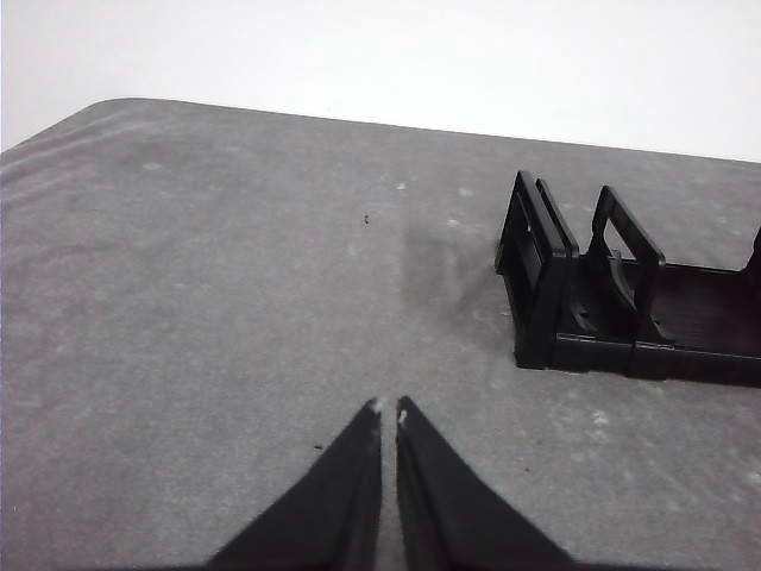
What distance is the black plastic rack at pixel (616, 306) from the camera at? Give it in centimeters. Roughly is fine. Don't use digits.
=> thirty-six centimetres
